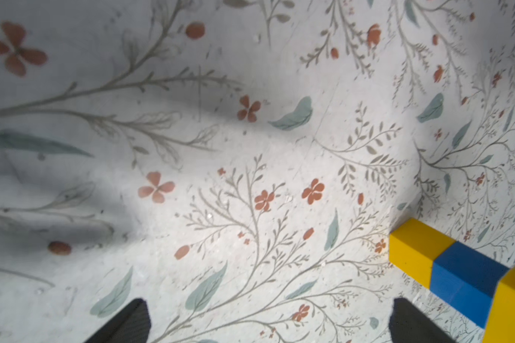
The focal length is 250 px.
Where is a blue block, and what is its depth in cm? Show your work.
Pixel: (466, 273)
Opposite edges: (452, 307), (481, 253)
Span in pixels = √((481 - 452)² + (307 - 253)²) = 61 px
Actual span ≈ 4.3 cm
Depth = focal length × actual span / span in pixels = 250 × 4.3 / 61 = 17.6 cm
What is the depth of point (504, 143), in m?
0.29
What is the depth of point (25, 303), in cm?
10.1
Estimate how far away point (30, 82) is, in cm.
8.3
